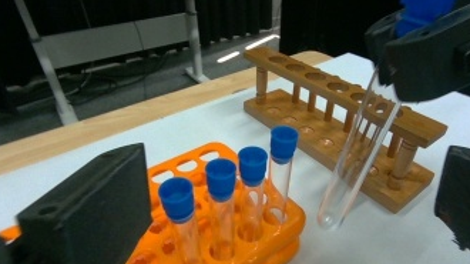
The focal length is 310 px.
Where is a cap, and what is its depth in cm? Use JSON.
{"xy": [220, 169], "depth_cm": 16.1}
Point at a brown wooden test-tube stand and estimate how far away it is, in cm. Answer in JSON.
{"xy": [398, 177], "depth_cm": 28.7}
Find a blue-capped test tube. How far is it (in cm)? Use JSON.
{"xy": [251, 154], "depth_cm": 17.2}
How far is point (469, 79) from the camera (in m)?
0.103
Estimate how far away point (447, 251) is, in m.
0.258
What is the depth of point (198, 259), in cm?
17.6
